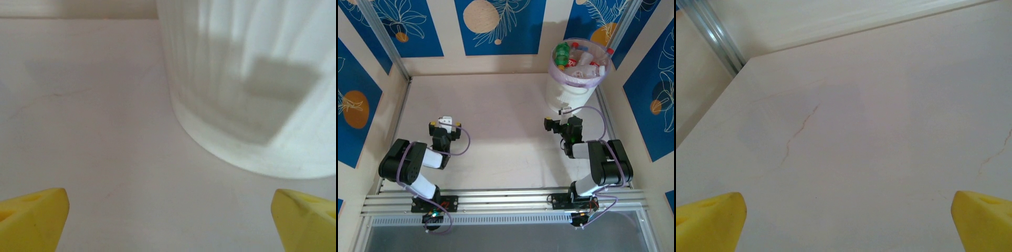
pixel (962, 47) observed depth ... 28.5 cm
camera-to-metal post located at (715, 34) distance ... 43.7 cm
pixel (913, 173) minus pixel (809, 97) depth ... -12.1 cm
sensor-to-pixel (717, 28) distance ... 43.7 cm
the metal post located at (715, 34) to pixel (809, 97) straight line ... 31.0 cm
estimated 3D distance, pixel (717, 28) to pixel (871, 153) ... 44.8 cm
